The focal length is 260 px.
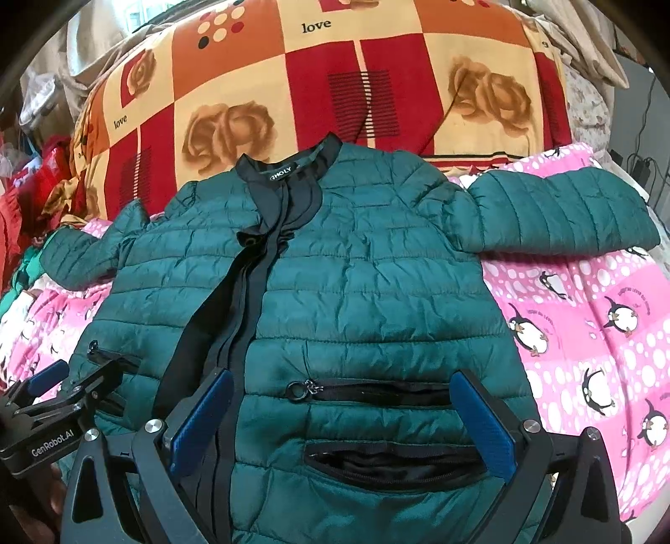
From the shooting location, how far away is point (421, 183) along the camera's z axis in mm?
316

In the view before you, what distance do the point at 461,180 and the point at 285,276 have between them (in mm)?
329

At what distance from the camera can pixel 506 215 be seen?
222 millimetres

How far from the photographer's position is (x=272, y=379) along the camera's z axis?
0.524 feet

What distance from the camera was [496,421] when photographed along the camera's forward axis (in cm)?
6.7

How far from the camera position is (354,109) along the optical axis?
0.350m

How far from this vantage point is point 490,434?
68 mm

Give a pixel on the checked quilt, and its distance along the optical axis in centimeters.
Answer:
(335, 84), 33.2 centimeters

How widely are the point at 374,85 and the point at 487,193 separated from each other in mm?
281

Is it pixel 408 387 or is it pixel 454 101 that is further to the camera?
pixel 454 101

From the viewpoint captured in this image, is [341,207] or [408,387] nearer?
[408,387]

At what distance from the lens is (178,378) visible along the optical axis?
153mm

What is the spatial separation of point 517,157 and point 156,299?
1.920 ft

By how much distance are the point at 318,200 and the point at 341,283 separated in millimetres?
156

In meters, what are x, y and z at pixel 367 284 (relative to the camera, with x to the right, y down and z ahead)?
(0.025, -0.010, 0.214)

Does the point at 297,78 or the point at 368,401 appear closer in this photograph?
the point at 368,401

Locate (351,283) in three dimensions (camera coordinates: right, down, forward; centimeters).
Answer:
(1.1, -1.1, 21.5)

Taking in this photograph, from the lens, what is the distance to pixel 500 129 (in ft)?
1.077
